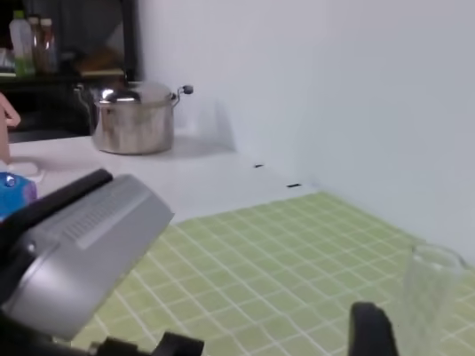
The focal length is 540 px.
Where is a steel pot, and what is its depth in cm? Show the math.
Location: (132, 114)
Endpoints: (142, 81), (142, 154)
Size in the image = 154 - 81 = 73 px
Real size ≈ 18.4 cm
Distance = focal length · real size / size in the image = 540 · 18.4 / 73 = 136.1 cm
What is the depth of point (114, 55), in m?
1.899
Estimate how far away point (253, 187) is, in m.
1.139
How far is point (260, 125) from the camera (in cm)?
126.8
